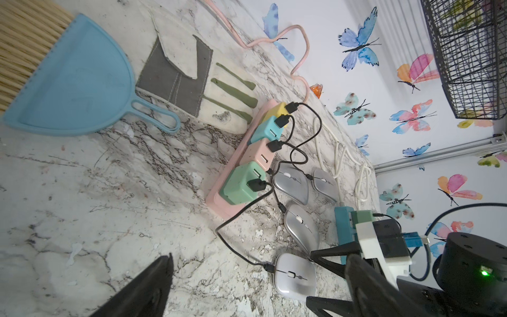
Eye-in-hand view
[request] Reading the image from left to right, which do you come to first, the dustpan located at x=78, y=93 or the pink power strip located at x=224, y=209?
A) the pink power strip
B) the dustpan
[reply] B) the dustpan
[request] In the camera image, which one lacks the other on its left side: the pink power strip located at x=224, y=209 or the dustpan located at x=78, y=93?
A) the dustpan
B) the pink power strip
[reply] A) the dustpan
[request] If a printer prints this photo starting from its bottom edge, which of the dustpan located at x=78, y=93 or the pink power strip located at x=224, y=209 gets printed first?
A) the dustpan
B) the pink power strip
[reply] B) the pink power strip
